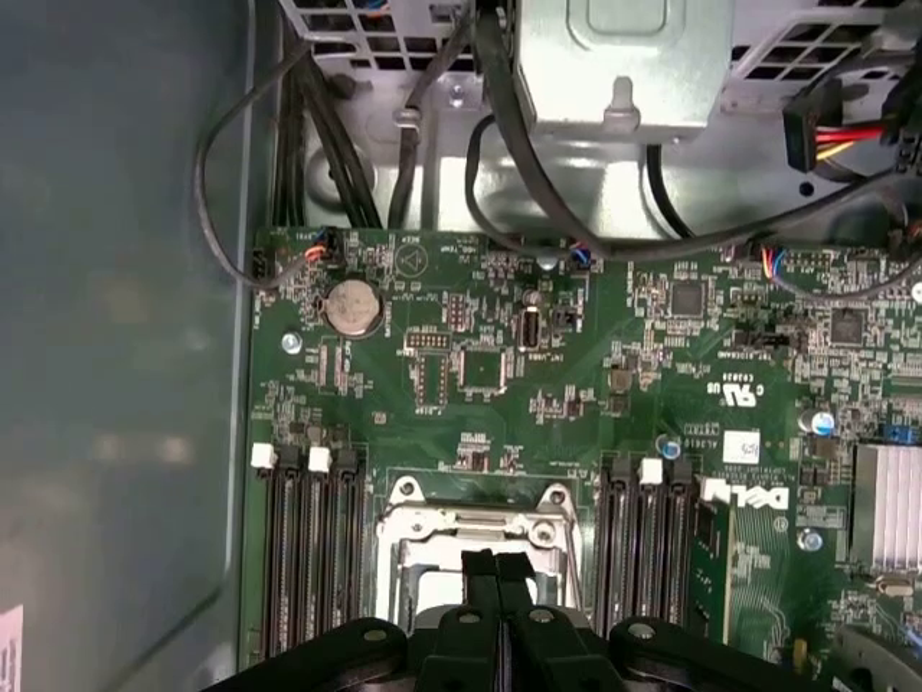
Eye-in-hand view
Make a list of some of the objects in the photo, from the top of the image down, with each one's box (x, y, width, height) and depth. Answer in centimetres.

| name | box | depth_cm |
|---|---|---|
| black cable | [388, 7, 85, 222] | 18.9 |
| black cable | [475, 12, 136, 245] | 13.9 |
| black cable | [798, 52, 117, 45] | 18.9 |
| black cable | [303, 56, 79, 172] | 21.7 |
| black power connector | [782, 79, 62, 94] | 16.6 |
| black cable | [464, 115, 105, 143] | 22.0 |
| black cable | [465, 117, 437, 144] | 19.4 |
| black cable | [645, 144, 49, 94] | 21.3 |
| green computer motherboard | [242, 231, 680, 447] | 20.9 |
| black cable | [771, 254, 151, 49] | 19.5 |
| silver metal heatsink | [853, 445, 69, 127] | 19.7 |
| black memory slot | [595, 458, 43, 178] | 20.7 |
| black memory slot | [339, 470, 24, 151] | 21.1 |
| black memory slot | [261, 473, 24, 186] | 21.3 |
| black memory slot | [303, 474, 23, 166] | 21.5 |
| black memory slot | [315, 477, 24, 156] | 21.3 |
| black memory slot | [660, 483, 32, 143] | 20.3 |
| black memory slot | [634, 484, 33, 133] | 20.5 |

